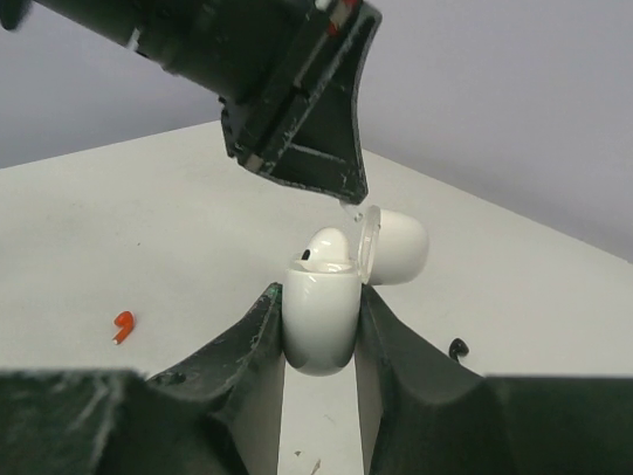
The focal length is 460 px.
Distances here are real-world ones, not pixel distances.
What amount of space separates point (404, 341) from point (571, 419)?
0.06 metres

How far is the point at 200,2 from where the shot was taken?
0.19 m

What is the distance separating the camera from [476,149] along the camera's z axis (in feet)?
2.18

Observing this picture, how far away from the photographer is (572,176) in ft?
1.90

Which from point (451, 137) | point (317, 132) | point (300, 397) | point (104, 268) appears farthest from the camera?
point (451, 137)

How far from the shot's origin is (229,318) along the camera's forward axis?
420 mm

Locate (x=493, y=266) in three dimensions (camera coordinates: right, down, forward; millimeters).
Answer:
(203, 33, 519)

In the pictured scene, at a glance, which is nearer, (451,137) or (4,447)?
(4,447)

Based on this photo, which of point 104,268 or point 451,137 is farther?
point 451,137

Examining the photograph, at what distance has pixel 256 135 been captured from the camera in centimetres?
22.4

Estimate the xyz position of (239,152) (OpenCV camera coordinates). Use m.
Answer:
(-0.038, -0.042, 0.227)

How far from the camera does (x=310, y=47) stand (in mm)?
206

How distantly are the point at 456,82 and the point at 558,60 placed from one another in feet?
0.46

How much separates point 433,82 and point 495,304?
371mm

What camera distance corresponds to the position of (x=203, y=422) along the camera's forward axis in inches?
1.82

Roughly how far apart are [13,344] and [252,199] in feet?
1.05

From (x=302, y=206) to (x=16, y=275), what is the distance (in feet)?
1.07

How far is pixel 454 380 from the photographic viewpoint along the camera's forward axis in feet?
0.24

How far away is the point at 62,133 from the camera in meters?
0.76

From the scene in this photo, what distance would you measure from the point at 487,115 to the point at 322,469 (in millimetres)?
523

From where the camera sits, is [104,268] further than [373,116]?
No

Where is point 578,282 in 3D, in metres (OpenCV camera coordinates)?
(0.295, 0.051, 0.503)

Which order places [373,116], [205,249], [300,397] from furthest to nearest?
[373,116]
[205,249]
[300,397]
